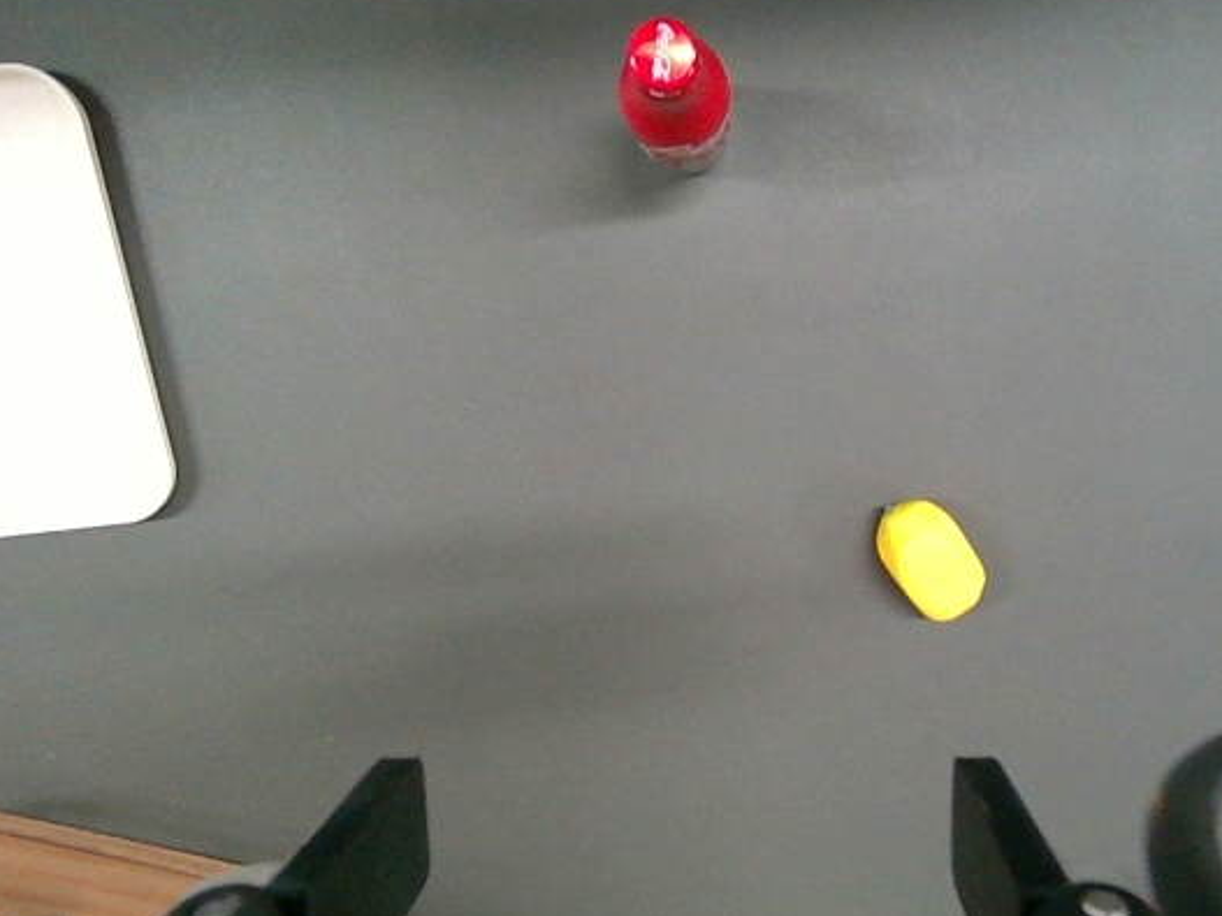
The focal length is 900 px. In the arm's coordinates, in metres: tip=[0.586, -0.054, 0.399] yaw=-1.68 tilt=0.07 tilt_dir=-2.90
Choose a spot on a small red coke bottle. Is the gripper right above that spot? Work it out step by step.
Small red coke bottle: pixel (673, 82)
Where the gripper would land: (705, 427)
Offset right in the image ~ -0.007 m
Offset up in the image ~ 0.166 m
Image right, in the arm's axes = (cos(yaw), sin(yaw)) = (cos(-1.68), sin(-1.68)) = (-0.109, -0.994)
Image up, in the arm's axes = (-sin(yaw), cos(yaw)) = (0.994, -0.109)
Move = offset right * image right + offset up * image up = -0.007 * (-0.109, -0.994) + 0.166 * (0.994, -0.109) = (0.166, -0.011) m
Target = tip + move = (0.586, -0.054) + (0.166, -0.011) = (0.752, -0.065) m
Distance to move = sqrt(0.166**2 + (-0.011)**2) = 0.166 m
Lined up (within 0.02 m)? 0.166 >= 0.02, so no
